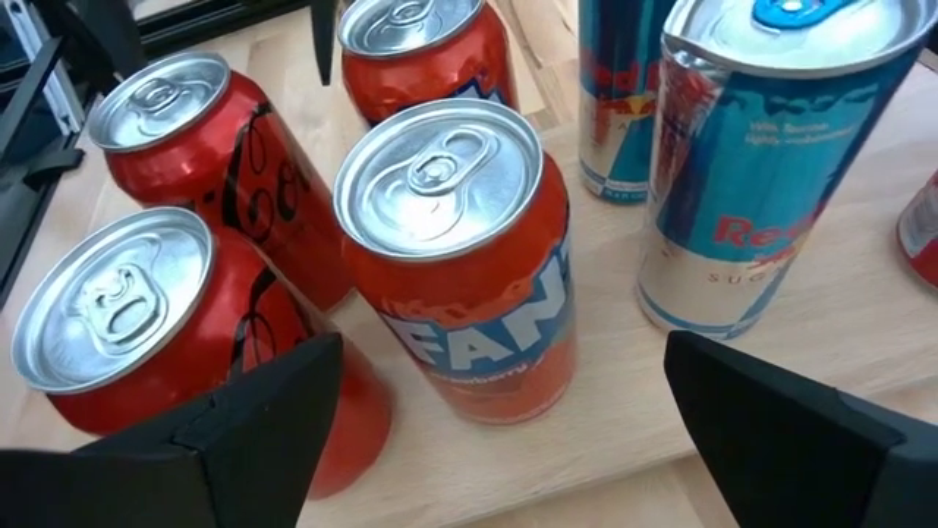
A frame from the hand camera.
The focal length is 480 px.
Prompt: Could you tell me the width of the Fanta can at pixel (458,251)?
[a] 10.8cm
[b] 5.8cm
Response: b

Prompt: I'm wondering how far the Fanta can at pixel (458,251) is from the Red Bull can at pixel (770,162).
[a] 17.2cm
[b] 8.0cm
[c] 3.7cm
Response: b

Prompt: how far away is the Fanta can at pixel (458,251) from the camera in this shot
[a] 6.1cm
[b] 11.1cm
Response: b

